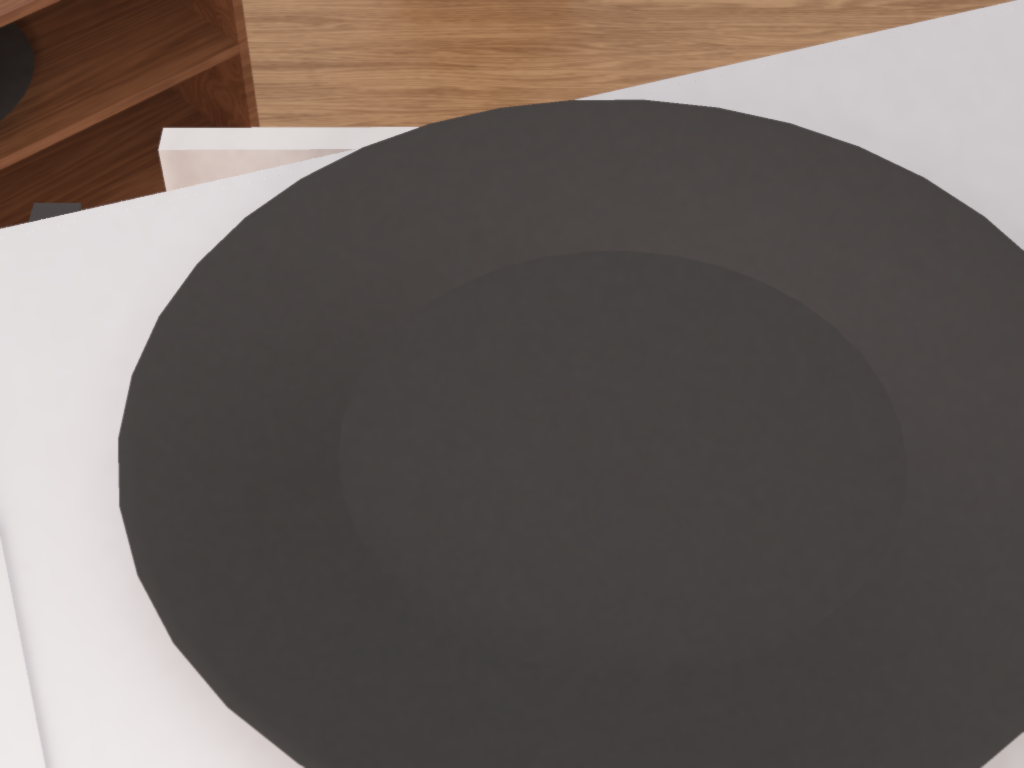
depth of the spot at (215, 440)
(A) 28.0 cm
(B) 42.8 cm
(B) 42.8 cm
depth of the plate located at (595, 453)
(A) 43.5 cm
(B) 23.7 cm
(A) 43.5 cm
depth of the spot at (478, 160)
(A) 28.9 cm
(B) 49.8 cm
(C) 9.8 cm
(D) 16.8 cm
(B) 49.8 cm
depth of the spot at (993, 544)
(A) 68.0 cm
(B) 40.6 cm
(B) 40.6 cm
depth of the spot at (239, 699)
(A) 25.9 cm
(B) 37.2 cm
(B) 37.2 cm
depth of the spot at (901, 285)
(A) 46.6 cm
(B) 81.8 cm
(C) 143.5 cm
(A) 46.6 cm
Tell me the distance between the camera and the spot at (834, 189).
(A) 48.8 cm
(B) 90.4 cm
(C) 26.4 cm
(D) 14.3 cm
(A) 48.8 cm
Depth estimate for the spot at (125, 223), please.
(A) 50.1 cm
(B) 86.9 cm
(A) 50.1 cm
